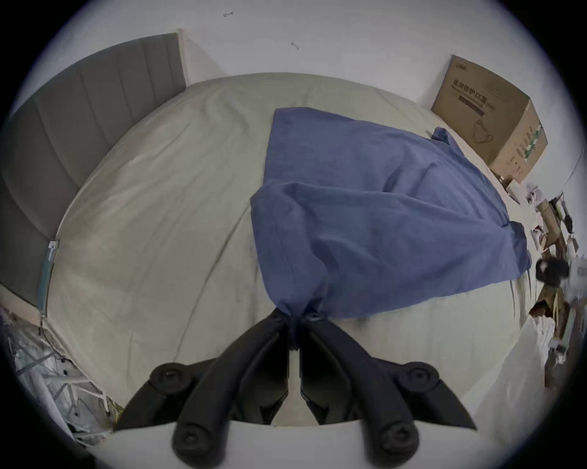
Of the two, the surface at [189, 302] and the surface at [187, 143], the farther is the surface at [187, 143].
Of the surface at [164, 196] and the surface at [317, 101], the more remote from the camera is the surface at [317, 101].
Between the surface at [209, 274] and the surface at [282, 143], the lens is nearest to the surface at [209, 274].
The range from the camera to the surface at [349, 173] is 21.2 centimetres.
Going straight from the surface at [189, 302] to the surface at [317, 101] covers 49.7 centimetres.
